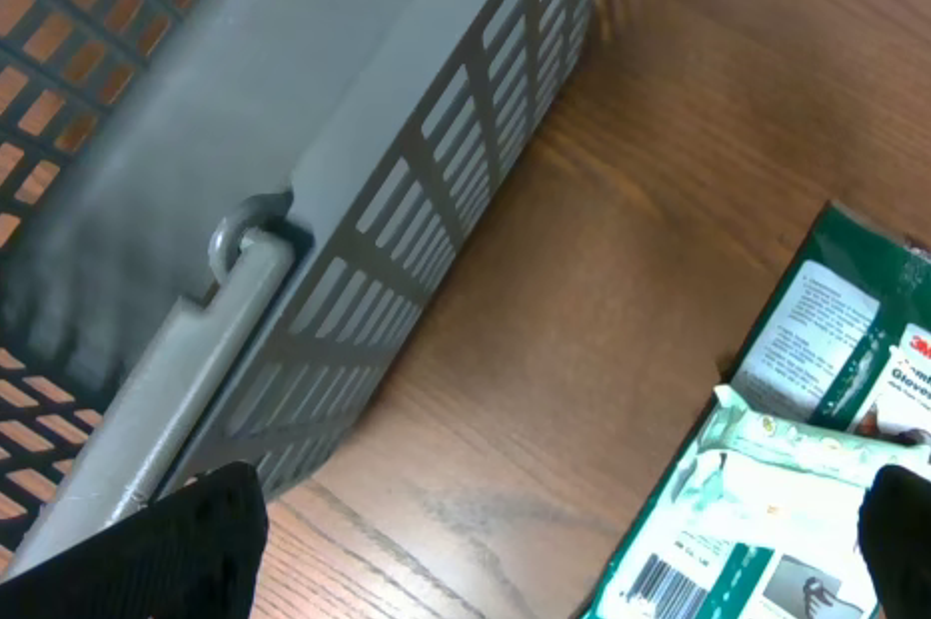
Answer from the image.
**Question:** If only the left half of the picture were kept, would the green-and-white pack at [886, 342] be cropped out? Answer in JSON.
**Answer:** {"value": "yes"}

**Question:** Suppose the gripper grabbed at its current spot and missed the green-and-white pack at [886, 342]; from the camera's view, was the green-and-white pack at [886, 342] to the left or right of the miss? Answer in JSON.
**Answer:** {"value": "right"}

